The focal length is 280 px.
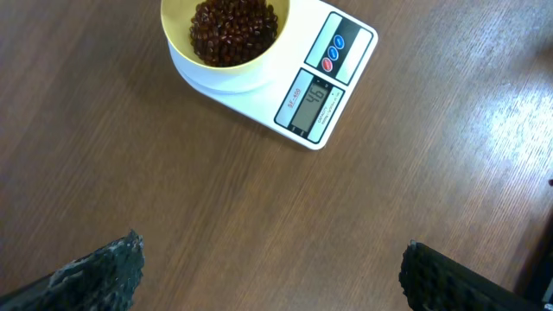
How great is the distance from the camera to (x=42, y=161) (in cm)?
34.3

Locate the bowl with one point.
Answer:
(187, 53)

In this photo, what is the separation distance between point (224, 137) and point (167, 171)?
0.078 m

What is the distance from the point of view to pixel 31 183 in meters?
0.341

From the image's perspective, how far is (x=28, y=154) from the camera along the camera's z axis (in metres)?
0.345

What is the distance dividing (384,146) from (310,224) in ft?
0.397

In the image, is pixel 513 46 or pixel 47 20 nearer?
pixel 513 46

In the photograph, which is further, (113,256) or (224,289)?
(224,289)

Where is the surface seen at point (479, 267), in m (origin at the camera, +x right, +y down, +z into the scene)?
(0.217, 0.120, 0.298)

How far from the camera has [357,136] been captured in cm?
31.9

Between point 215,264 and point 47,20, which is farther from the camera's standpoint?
point 47,20

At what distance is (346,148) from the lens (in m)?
0.318

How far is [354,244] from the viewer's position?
1.012ft

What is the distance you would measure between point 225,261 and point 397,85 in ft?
0.916

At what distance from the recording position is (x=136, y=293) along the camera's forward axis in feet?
1.050

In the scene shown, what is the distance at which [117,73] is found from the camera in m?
0.346

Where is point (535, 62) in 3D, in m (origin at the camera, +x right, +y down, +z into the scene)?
(0.290, -0.105, 0.313)

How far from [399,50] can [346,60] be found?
0.069m
